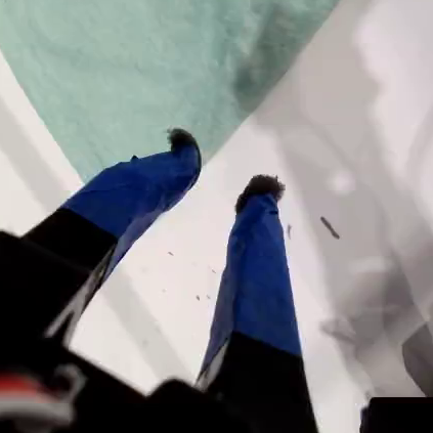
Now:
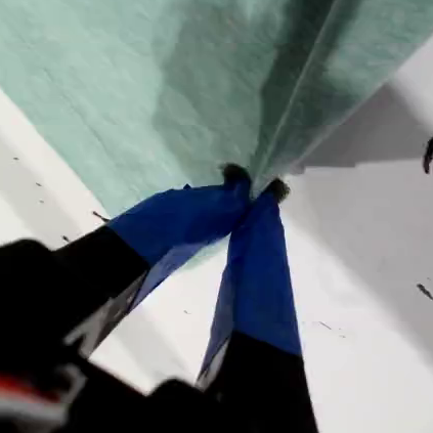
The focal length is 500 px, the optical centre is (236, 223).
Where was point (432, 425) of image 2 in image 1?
[308, 341]
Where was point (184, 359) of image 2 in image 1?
[159, 326]
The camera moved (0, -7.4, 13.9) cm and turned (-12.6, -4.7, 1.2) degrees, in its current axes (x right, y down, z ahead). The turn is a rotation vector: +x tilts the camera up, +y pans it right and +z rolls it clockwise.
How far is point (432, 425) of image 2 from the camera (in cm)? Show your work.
In image 1: (308, 341)
Lens distortion: small
Corrected for the turn = (308, 341) rotated by (12.6, 4.7, -1.2) degrees = (349, 228)
Parallax in y = 228 - 425 = -197 px
Pixels from centre = 228 - 223 = 5 px
Depth = (focal length * move down - pixels from centre * move ahead) / parallax = (500 * (-7.4) - 5 * 13.9) / (-197) = (-3700 - 69.5) / (-197) = -3769.5 / (-197) = 19.1 cm
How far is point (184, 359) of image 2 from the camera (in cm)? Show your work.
In image 1: (159, 326)
Lens distortion: small
Corrected for the turn = (159, 326) rotated by (12.6, 4.7, -1.2) degrees = (203, 215)
Parallax in y = 215 - 359 = -144 px
Pixels from centre = 215 - 223 = -8 px
Depth = (focal length * move down - pixels from centre * move ahead) / parallax = (500 * (-7.4) - (-8) * 13.9) / (-144) = (-3700 - (-111.2)) / (-144) = -3588.8 / (-144) = 24.9 cm
